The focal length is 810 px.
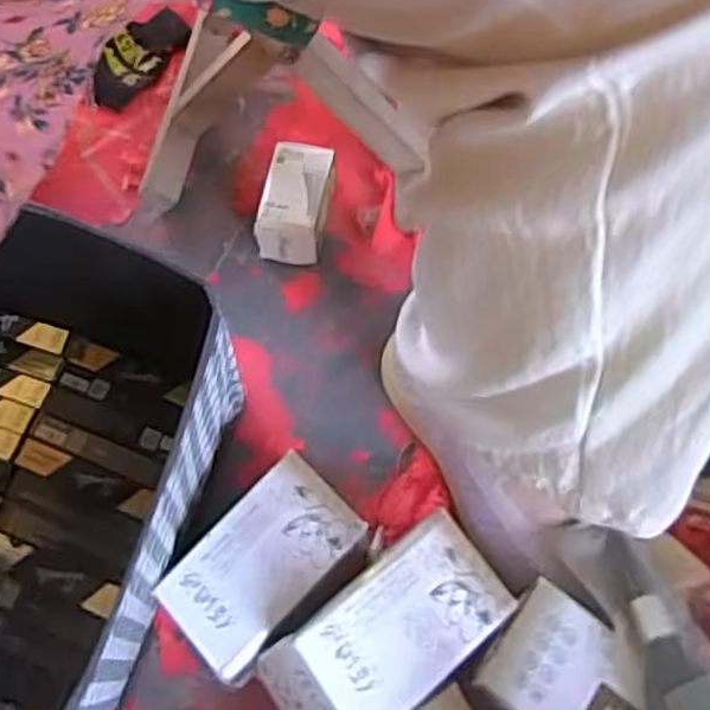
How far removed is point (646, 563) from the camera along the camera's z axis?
522mm

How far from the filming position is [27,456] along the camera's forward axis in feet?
1.895

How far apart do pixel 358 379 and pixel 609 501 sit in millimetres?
224

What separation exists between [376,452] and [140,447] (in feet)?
0.550

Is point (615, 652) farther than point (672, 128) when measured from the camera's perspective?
Yes

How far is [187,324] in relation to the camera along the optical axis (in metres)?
0.591

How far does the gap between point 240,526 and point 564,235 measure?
0.322 meters

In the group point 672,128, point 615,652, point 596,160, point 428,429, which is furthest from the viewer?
point 428,429

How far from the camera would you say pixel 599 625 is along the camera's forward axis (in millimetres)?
509

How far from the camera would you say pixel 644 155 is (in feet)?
0.741

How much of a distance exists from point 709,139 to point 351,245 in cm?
47.1

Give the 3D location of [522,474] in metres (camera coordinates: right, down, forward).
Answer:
(0.094, 0.062, 0.495)

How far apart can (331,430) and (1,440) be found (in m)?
0.237

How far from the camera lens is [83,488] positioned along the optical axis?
565 millimetres

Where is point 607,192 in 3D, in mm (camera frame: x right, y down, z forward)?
(74, -50, 241)

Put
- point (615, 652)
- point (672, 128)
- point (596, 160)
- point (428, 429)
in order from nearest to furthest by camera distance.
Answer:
point (672, 128), point (596, 160), point (615, 652), point (428, 429)

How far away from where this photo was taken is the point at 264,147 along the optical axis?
2.335 feet

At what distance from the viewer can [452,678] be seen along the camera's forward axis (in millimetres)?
495

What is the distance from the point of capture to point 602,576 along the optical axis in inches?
20.52

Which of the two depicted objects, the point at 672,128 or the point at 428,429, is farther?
the point at 428,429

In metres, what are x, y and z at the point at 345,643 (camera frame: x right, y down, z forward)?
(-0.008, 0.150, 0.481)

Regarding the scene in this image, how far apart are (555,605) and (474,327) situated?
8.94 inches
